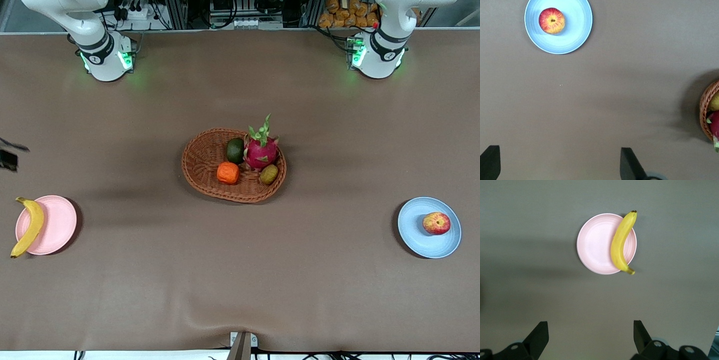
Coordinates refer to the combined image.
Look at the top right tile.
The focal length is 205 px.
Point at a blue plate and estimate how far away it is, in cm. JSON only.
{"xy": [577, 37], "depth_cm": 61.6}
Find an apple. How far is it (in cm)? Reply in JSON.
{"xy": [552, 20], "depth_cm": 56.0}
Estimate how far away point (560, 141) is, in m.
0.703
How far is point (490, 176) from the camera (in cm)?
13.4
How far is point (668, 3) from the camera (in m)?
0.603
